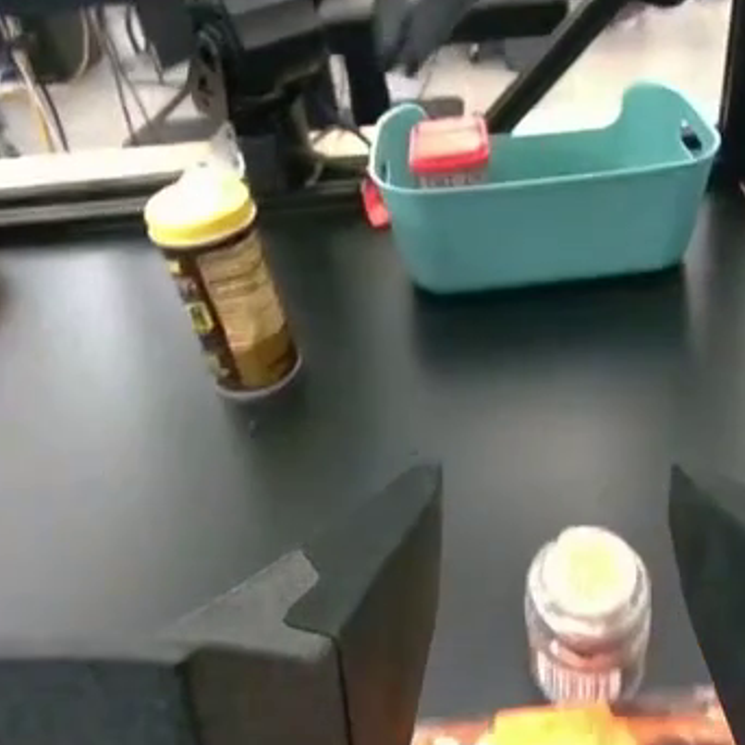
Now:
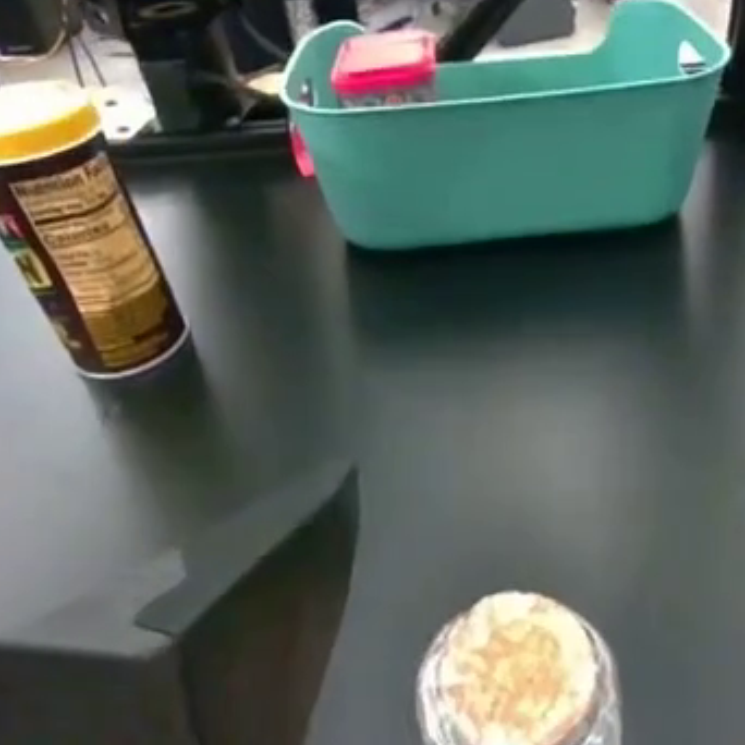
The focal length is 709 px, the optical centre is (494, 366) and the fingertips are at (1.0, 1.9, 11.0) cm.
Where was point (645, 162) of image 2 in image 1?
[653, 225]
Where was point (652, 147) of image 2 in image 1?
[659, 214]
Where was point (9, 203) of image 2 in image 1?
[192, 269]
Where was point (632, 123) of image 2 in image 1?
[645, 197]
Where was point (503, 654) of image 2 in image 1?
[583, 559]
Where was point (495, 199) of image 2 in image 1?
[536, 255]
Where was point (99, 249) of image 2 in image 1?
[249, 300]
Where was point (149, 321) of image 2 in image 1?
[278, 352]
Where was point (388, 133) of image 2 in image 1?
[456, 209]
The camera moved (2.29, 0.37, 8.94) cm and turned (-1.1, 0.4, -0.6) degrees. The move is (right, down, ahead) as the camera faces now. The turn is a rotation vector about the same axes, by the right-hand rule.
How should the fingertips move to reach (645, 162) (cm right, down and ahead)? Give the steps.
Same point in image 1: (653, 225)
Lens distortion: small
Without the rotation = (653, 225) rotated by (1.1, -0.4, 0.6) degrees = (650, 213)
Disparity in y = 213 − 162 = 51 px
Pixels from centre = 213 − 366 = -153 px
Depth = (focal length × move down − pixels from centre × move ahead) ÷ disparity = (709 × 0.37 − (-153) × 8.94) ÷ 51 = (262.33 − (-1367.82)) ÷ 51 = 1630.15 ÷ 51 = 32.0 cm
Right of the camera = (x − centre x) × depth ÷ focal length = (645 − 494) × 32.0 ÷ 709 = 6.8 cm
Down from the camera = (y − centre y) × depth ÷ focal length = (162 − 366) × 32.0 ÷ 709 = -9.2 cm
Offset = (right, down, depth) − fingertips = (6.8, -9.2, 32.0) − (1.0, 1.9, 11.0) = (5.8, -11.1, 21.0) cm
Is that point where the fingertips would close? no
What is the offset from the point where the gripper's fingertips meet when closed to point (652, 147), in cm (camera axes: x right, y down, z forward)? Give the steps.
Same point in image 1: (659, 214)
Lens distortion: small
Without the rotation = (659, 214) rotated by (1.1, -0.4, 0.6) degrees = (656, 202)
Disparity in y = 202 − 147 = 55 px
Pixels from centre = 202 − 366 = -164 px
Depth = (focal length × move down − pixels from centre × move ahead) ÷ disparity = (709 × 0.37 − (-164) × 8.94) ÷ 55 = (262.33 − (-1466.16)) ÷ 55 = 1728.49 ÷ 55 = 31.4 cm
Right of the camera = (x − centre x) × depth ÷ focal length = (652 − 494) × 31.4 ÷ 709 = 7.0 cm
Down from the camera = (y − centre y) × depth ÷ focal length = (147 − 366) × 31.4 ÷ 709 = -9.7 cm
Offset = (right, down, depth) − fingertips = (7.0, -9.7, 31.4) − (1.0, 1.9, 11.0) = (6.0, -11.6, 20.4) cm
Is that point where the fingertips would close? no
